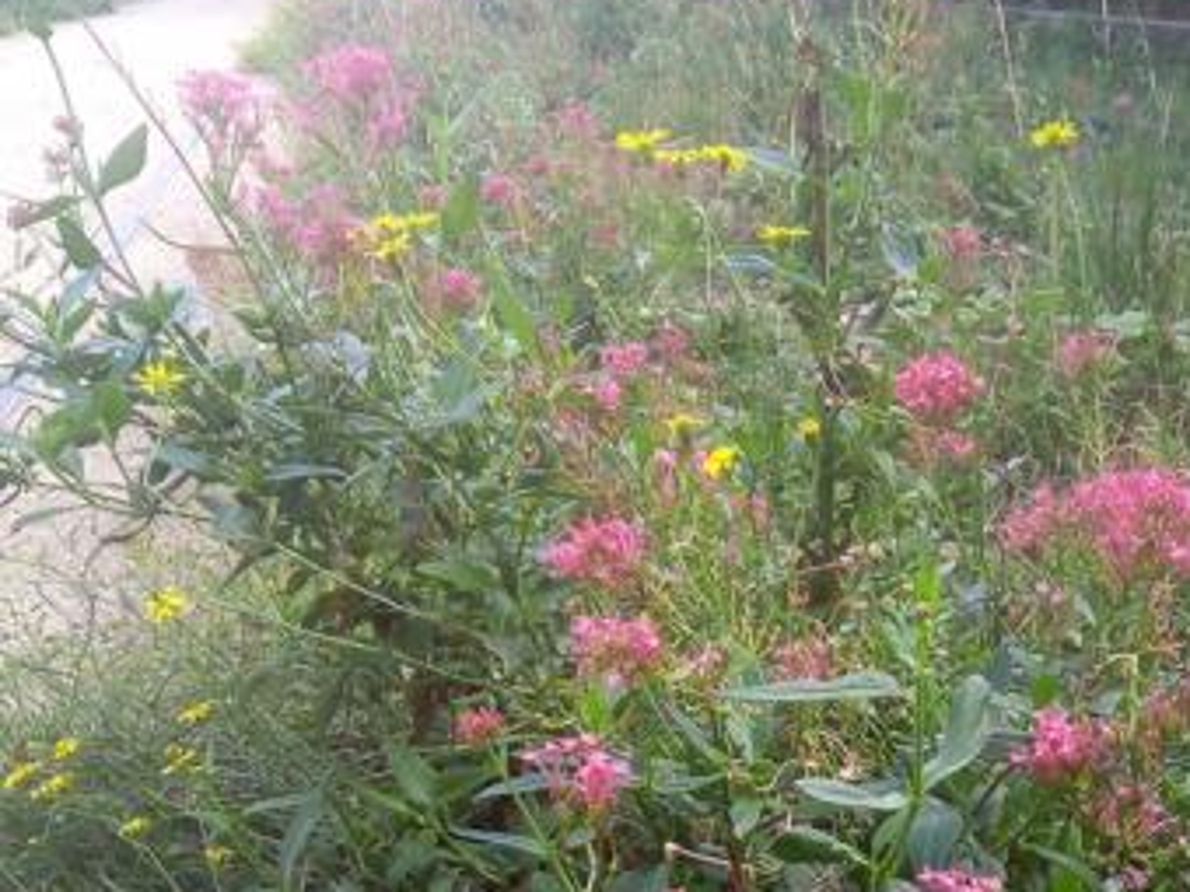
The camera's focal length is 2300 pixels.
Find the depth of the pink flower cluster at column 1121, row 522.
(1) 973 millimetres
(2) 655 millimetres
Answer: 1
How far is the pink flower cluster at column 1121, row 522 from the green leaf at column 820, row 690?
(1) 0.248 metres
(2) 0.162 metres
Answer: 2
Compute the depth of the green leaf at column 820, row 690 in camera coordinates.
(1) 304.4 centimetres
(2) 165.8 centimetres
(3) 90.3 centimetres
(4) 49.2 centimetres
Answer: 3
